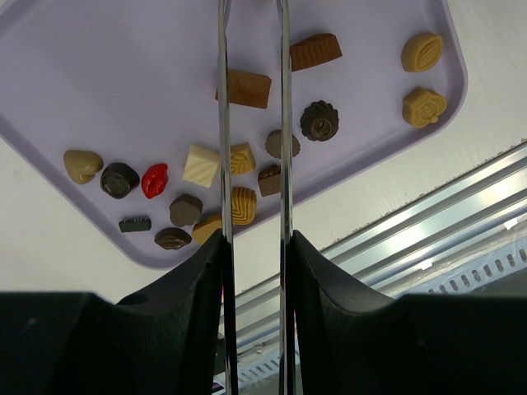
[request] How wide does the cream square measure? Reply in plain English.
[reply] The cream square is roughly 24 millimetres across.
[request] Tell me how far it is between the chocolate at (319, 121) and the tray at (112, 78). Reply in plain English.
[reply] As the crow flies, the chocolate at (319, 121) to the tray at (112, 78) is 150 millimetres.
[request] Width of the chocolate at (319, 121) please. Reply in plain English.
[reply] The physical width of the chocolate at (319, 121) comes out to 26 millimetres.
